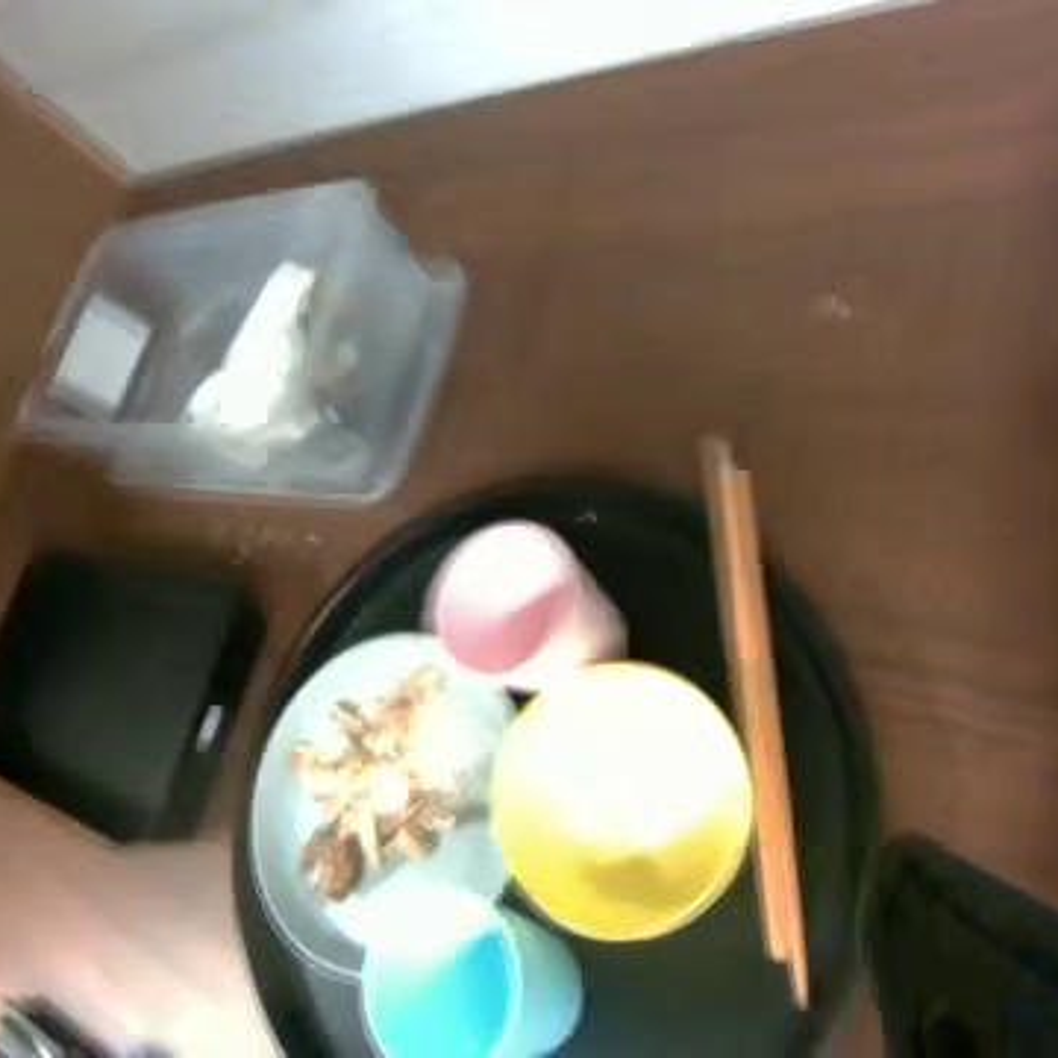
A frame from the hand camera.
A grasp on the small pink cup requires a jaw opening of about 2.9 inches.
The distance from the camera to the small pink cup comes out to 18.2 inches.
